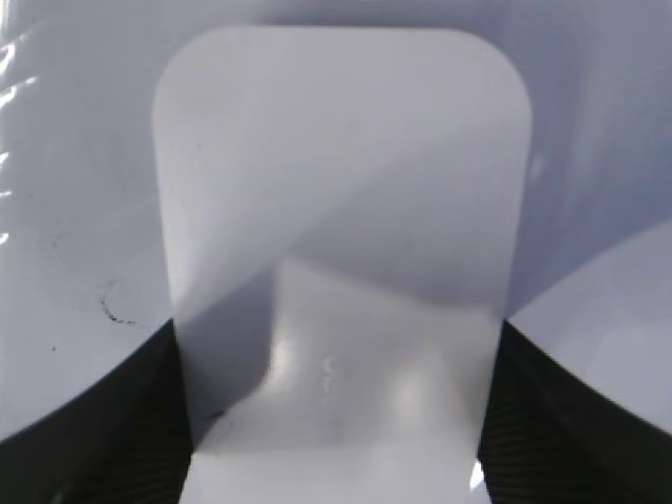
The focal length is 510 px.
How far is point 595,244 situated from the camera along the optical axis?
127 millimetres

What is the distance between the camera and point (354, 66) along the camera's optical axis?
89 mm

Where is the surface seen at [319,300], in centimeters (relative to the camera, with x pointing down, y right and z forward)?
(1.3, -0.4, 10.1)

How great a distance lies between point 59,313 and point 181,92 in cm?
8.2

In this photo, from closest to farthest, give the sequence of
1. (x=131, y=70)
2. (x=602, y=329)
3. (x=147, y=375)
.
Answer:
1. (x=147, y=375)
2. (x=131, y=70)
3. (x=602, y=329)

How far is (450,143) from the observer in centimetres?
9.3

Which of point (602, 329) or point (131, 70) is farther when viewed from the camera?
point (602, 329)

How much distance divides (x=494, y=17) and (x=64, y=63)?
0.292 feet

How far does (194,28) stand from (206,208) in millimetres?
39

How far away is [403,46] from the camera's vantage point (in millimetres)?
88

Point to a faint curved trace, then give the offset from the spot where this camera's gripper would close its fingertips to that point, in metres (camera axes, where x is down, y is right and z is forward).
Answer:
(112, 318), offset (-0.003, -0.059, 0.017)

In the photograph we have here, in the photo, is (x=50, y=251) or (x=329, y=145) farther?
(x=50, y=251)

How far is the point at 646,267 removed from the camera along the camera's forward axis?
5.09 inches

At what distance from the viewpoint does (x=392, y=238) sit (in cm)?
9.7

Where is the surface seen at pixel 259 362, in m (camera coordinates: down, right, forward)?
(0.027, -0.016, 0.105)

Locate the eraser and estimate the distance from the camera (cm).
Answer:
(336,189), 9.4 cm

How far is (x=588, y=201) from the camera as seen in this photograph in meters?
0.121

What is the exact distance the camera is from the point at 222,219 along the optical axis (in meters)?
0.095

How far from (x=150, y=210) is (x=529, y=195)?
0.293ft
